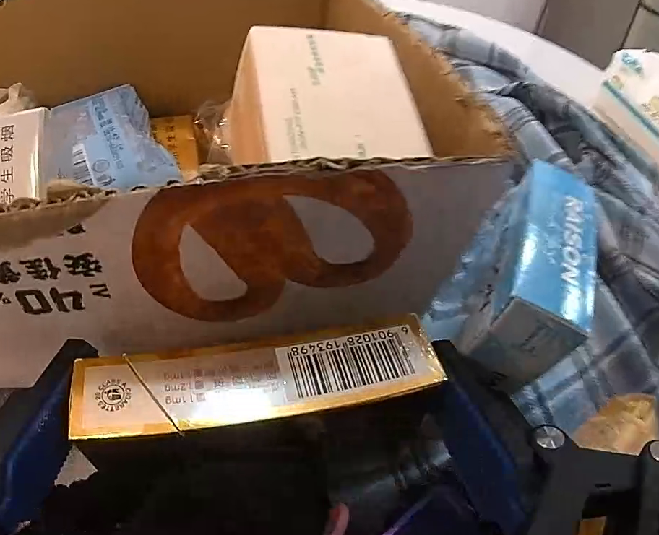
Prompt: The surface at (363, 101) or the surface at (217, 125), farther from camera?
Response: the surface at (217, 125)

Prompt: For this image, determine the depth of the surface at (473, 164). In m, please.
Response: 0.096 m

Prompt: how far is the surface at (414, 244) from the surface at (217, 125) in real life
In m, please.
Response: 0.120 m

